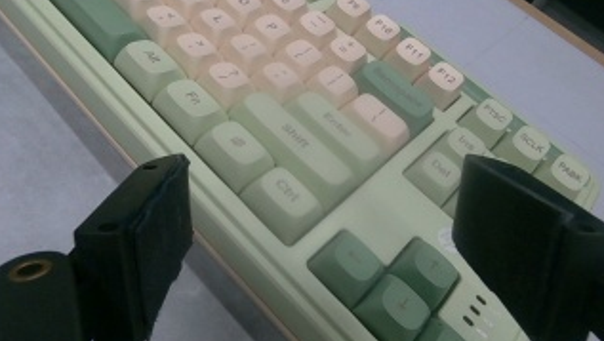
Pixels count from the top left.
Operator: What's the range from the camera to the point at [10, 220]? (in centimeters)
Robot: 12.6 cm
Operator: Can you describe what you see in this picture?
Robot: I see a keyboard with green and pale pink keys on a grey surface, with the two black fingers of my gripper in front of it.
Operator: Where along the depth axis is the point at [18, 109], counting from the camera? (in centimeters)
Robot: 14.9 cm
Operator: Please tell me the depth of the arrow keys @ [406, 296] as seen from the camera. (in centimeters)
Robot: 12.3 cm
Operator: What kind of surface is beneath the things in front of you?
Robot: They are on a plain, light grey surface that looks like a tabletop.
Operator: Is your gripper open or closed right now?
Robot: It is open.
